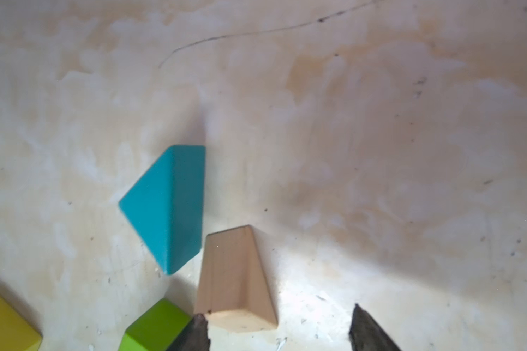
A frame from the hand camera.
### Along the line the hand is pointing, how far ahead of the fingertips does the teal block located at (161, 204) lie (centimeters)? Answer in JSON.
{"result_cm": 3}

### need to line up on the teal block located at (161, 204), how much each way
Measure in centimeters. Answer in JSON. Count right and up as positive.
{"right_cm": -5, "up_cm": 3}

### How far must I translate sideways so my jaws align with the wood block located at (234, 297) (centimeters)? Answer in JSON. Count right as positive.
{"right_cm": -2}

